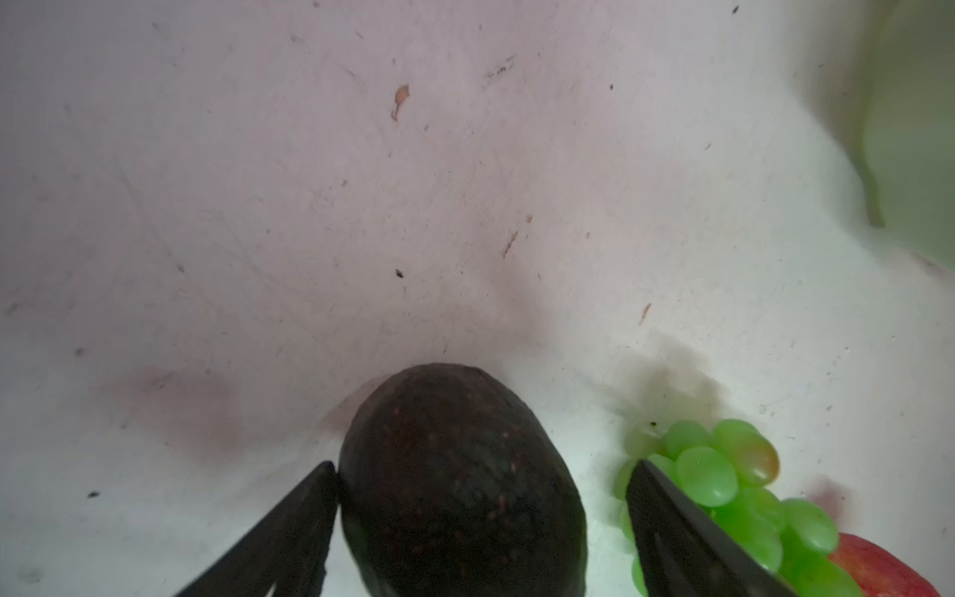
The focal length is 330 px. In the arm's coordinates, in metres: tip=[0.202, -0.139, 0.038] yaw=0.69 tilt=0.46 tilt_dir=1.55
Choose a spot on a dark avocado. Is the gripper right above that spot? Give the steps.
Dark avocado: pixel (462, 511)
Where the gripper would land: (477, 486)
Offset right in the image ≈ -0.010 m
Offset up in the image ≈ 0.008 m, ignoring height (the point only appears below the landing spot because of the viewpoint)
Image right, in the arm's axes = (cos(yaw), sin(yaw)) = (cos(0.69), sin(0.69)) = (0.771, 0.637)
Image up, in the arm's axes = (-sin(yaw), cos(yaw)) = (-0.637, 0.771)
Move = offset right × image right + offset up × image up = -0.010 × (0.771, 0.637) + 0.008 × (-0.637, 0.771) = (-0.013, 0.000) m
New position = tip + move = (0.202, -0.139) + (-0.013, 0.000) = (0.189, -0.139) m
Length of the move = √((-0.013)² + 0.000²) = 0.013 m
Lined up (within 0.02 m)? 0.013 < 0.02, so yes
